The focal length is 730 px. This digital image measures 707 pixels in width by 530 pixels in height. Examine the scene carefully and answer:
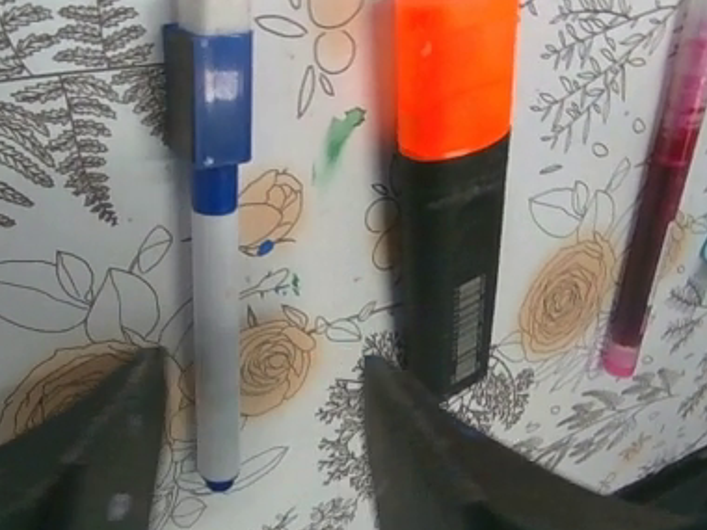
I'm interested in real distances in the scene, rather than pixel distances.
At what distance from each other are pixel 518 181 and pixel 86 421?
13.2cm

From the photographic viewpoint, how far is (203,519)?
7.06 inches

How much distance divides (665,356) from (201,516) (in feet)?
0.622

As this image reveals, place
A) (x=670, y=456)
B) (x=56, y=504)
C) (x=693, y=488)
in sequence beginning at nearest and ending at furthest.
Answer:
(x=56, y=504) → (x=670, y=456) → (x=693, y=488)

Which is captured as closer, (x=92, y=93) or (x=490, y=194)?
(x=92, y=93)

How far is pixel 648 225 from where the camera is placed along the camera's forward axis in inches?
9.09

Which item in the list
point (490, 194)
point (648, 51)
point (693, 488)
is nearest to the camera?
point (490, 194)

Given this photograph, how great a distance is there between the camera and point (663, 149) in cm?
22.0

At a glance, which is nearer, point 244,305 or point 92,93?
point 92,93

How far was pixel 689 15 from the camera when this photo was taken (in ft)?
0.670

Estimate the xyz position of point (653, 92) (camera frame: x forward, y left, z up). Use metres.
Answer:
(0.212, -0.082, 0.048)

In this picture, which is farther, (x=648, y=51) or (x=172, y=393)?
(x=648, y=51)

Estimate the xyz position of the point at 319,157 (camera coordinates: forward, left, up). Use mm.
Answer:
(154, 7, 23)

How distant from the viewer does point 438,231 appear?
0.164 meters

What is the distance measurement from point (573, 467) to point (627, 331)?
0.213 feet

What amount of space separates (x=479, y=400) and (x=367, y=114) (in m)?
0.107

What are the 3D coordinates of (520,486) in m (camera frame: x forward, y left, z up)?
(0.082, -0.018, -0.024)

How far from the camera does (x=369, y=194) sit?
167 mm

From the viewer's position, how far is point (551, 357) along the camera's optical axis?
240 mm

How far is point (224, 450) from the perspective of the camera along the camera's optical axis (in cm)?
16.4

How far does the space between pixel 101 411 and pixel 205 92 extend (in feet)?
0.177

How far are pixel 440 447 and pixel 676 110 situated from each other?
156 millimetres

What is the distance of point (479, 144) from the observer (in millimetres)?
156
